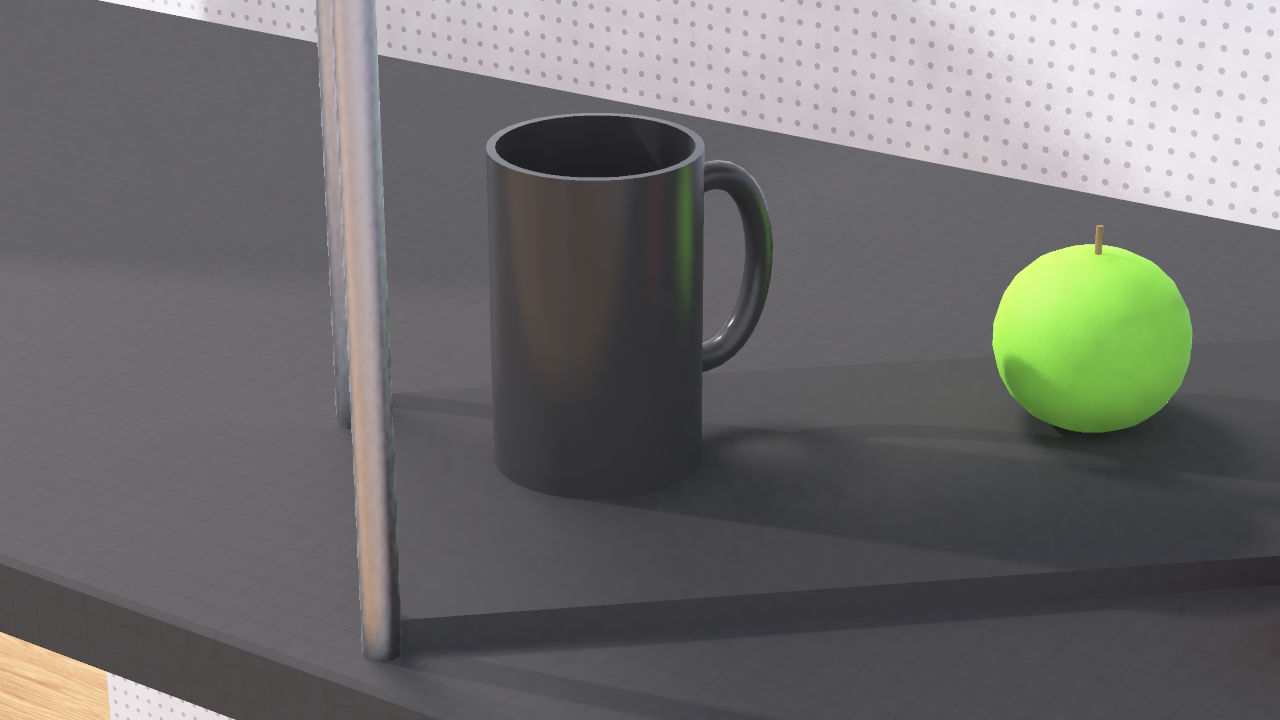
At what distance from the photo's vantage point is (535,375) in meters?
0.854

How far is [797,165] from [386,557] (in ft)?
1.625

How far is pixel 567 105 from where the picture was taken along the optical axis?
130.9cm

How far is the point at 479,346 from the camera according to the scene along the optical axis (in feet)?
3.333

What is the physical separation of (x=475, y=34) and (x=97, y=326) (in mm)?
603

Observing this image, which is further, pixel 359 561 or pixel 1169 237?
pixel 1169 237

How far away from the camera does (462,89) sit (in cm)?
133.4

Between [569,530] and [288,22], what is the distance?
90.3 centimetres

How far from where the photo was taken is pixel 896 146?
1.456 m

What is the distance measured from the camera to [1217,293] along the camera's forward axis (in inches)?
42.04

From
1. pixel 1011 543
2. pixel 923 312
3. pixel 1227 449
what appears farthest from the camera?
pixel 923 312

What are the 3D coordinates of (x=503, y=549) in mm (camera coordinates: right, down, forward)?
(-44, 61, 831)

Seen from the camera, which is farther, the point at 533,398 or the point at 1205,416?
the point at 1205,416

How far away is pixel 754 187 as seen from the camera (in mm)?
893

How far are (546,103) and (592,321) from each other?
0.487 meters

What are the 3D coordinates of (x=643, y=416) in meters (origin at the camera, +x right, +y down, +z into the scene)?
(0.001, 0.019, 0.857)

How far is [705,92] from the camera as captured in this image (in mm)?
1516
